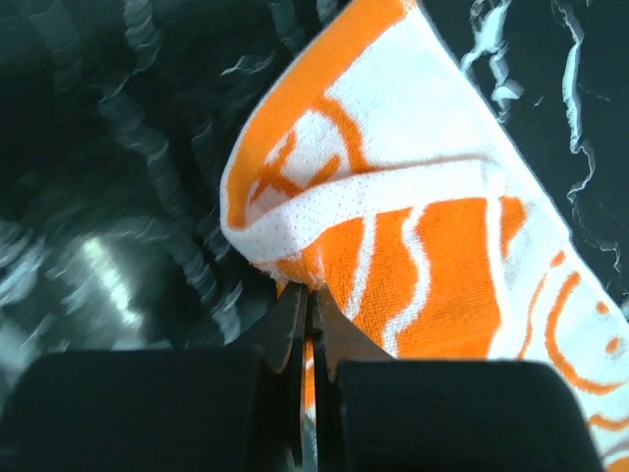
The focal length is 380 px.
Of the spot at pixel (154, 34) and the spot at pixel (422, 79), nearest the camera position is the spot at pixel (154, 34).
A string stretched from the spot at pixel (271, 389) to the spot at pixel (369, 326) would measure 11.9 centimetres.
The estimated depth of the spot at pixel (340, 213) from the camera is 14.5 centimetres.
